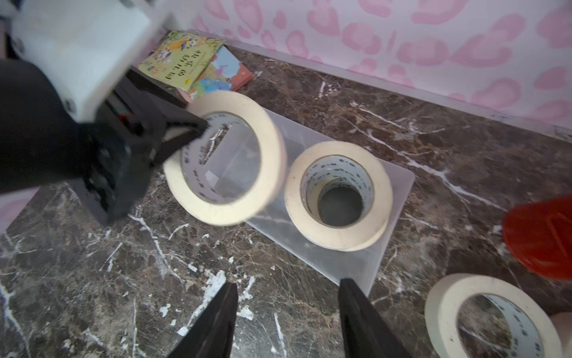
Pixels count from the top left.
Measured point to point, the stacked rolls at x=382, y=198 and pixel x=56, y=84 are 24.4 cm apart.
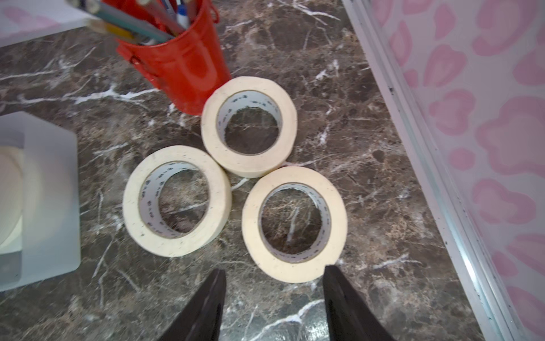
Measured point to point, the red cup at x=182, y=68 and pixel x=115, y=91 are 16.6 cm apart.
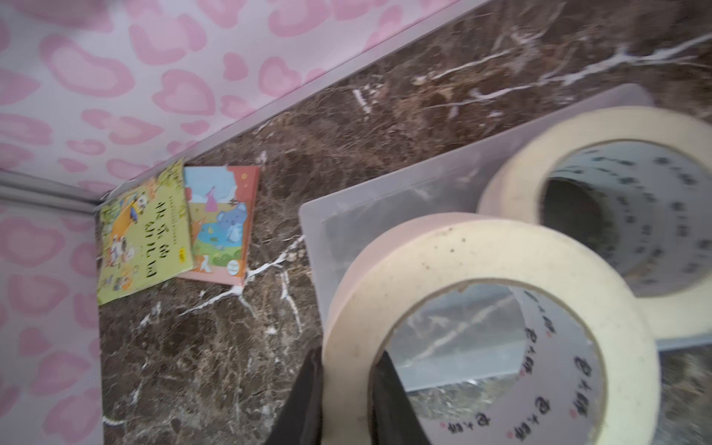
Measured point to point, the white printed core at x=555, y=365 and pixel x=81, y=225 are 63.9 cm apart.
